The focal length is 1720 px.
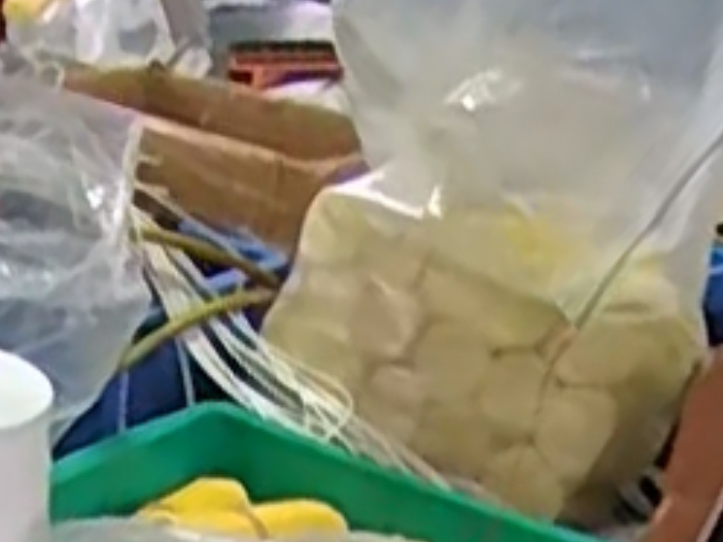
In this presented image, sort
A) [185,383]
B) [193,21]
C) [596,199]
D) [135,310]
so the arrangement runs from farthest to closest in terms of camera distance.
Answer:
[193,21] > [185,383] > [596,199] > [135,310]

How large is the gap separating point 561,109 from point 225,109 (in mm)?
409

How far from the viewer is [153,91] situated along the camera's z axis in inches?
49.25

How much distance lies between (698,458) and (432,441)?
6.63 inches

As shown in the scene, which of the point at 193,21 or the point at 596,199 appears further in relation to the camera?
the point at 193,21

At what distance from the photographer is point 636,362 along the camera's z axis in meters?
0.884

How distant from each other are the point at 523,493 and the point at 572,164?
177mm

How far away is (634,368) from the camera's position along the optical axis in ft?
2.901

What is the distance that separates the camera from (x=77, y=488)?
79.5 cm

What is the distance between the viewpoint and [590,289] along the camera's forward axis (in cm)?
87.9

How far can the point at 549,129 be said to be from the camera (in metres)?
0.828

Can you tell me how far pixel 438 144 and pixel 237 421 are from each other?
0.567 feet

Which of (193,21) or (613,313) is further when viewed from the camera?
(193,21)

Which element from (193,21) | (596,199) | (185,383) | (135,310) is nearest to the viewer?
(135,310)

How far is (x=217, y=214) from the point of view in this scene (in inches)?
43.16

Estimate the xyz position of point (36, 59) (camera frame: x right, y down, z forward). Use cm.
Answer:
(-23.3, -15.2, 122.8)

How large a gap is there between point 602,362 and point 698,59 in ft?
0.521

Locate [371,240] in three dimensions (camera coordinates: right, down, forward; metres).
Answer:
(0.006, -0.017, 0.997)

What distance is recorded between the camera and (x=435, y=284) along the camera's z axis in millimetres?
948

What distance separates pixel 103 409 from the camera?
88.6cm

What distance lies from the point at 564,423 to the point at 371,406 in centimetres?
10.9

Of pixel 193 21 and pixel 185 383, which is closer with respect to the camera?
pixel 185 383

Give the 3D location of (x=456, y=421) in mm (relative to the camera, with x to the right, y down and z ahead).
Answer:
(50, 80, 928)
